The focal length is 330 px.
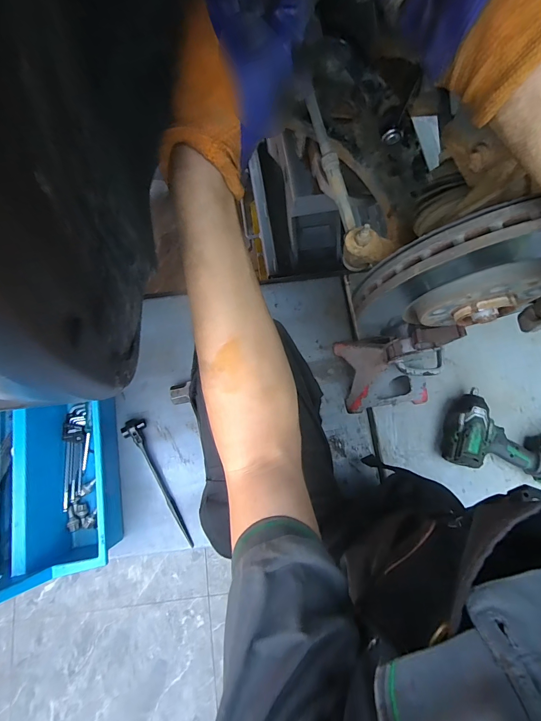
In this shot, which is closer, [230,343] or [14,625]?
[230,343]

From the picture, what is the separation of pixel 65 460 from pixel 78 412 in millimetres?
112

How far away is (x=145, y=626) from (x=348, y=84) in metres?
1.734

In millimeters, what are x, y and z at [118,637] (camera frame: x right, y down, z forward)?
(-584, 1067, 1243)

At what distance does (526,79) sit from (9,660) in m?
1.966

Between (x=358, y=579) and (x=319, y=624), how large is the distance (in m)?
0.195

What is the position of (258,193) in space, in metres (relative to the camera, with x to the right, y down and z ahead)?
(-0.042, -0.573, 1.153)

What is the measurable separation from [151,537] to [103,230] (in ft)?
2.203

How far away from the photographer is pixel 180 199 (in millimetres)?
231

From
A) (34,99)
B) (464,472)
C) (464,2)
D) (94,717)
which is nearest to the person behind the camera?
(464,2)

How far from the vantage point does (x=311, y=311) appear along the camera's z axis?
2.745ft

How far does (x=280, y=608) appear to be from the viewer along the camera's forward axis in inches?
8.12

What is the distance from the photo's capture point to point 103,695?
1189mm

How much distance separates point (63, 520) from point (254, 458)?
1.991 ft

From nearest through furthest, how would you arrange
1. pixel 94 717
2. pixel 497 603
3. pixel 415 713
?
pixel 415 713 < pixel 497 603 < pixel 94 717

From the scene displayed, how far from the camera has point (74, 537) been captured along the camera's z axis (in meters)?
0.675

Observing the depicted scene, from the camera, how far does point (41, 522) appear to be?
613 millimetres

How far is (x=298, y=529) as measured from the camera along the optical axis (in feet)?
0.810

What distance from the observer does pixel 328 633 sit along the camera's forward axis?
7.87 inches

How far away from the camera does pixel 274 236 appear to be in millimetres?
1103

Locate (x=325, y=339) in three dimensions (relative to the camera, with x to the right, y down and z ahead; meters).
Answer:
(0.137, -0.050, 0.826)

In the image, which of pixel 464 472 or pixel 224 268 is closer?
pixel 224 268

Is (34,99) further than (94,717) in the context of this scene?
No
